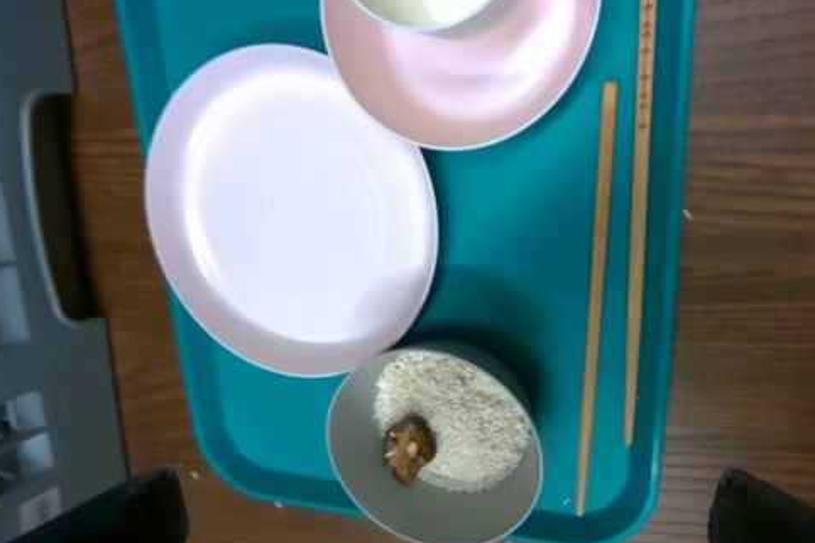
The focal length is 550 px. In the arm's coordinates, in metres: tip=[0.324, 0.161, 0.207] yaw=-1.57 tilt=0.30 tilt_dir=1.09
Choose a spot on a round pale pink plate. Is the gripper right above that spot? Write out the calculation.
Round pale pink plate: at (455, 88)
Going straight down, the gripper lands at: (554, 252)
Error right in the image ≈ -0.052 m
Error up in the image ≈ 0.081 m
Image right, in the arm's axes = (cos(yaw), sin(yaw)) = (cos(-1.57), sin(-1.57)) = (0.001, -1.000)
Image up, in the arm's axes = (-sin(yaw), cos(yaw)) = (1.000, 0.001)
Move = error right * image right + error up * image up = -0.052 * (0.001, -1.000) + 0.081 * (1.000, 0.001) = (0.081, 0.052) m
New position = tip + move = (0.324, 0.161) + (0.081, 0.052) = (0.405, 0.213) m
Length of the move = sqrt(0.081^2 + 0.052^2) = 0.096 m
Lined up (within 0.02 m)? 0.096 >= 0.02, so no
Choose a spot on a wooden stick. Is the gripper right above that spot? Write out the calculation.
Wooden stick: at (609, 105)
Going straight down, the gripper lands at: (554, 252)
Error right in the image ≈ 0.022 m
Error up in the image ≈ 0.073 m
Image right, in the arm's axes = (cos(yaw), sin(yaw)) = (cos(-1.57), sin(-1.57)) = (0.001, -1.000)
Image up, in the arm's axes = (-sin(yaw), cos(yaw)) = (1.000, 0.001)
Move = error right * image right + error up * image up = 0.022 * (0.001, -1.000) + 0.073 * (1.000, 0.001) = (0.073, -0.022) m
New position = tip + move = (0.324, 0.161) + (0.073, -0.022) = (0.397, 0.139) m
Length of the move = sqrt(0.073^2 + (-0.022)^2) = 0.076 m
Lined up (within 0.02 m)? 0.076 >= 0.02, so no
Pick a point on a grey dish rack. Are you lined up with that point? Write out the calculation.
Grey dish rack: at (16, 442)
Going straight down, the gripper lands at: (554, 252)
Error right in the image ≈ -0.329 m
Error up in the image ≈ -0.131 m
Image right, in the arm's axes = (cos(yaw), sin(yaw)) = (cos(-1.57), sin(-1.57)) = (0.001, -1.000)
Image up, in the arm's axes = (-sin(yaw), cos(yaw)) = (1.000, 0.001)
Move = error right * image right + error up * image up = -0.329 * (0.001, -1.000) + (-0.131) * (1.000, 0.001) = (-0.131, 0.329) m
New position = tip + move = (0.324, 0.161) + (-0.131, 0.329) = (0.193, 0.490) m
Length of the move = sqrt((-0.131)^2 + 0.329^2) = 0.354 m
Lined up (within 0.02 m)? 0.354 >= 0.02, so no
